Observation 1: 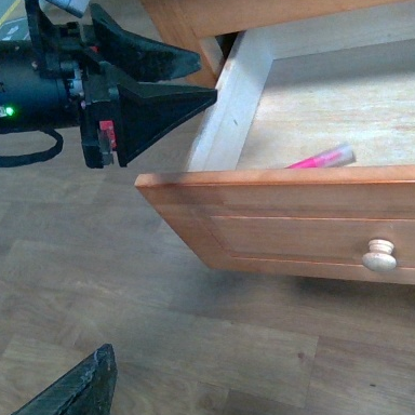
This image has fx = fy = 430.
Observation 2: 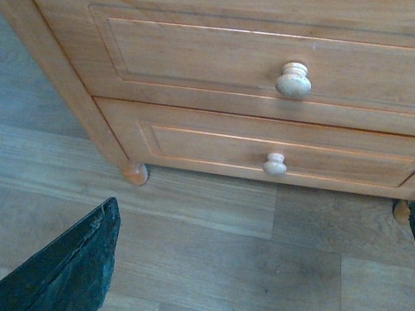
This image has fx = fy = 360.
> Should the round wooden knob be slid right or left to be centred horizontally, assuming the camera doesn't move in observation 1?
left
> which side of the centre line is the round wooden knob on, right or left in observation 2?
right
